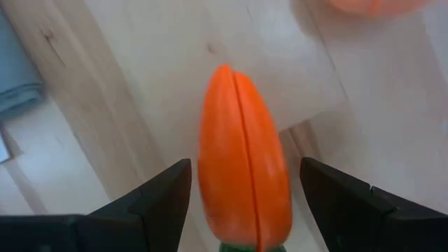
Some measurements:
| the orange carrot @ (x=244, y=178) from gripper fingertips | 3 cm |
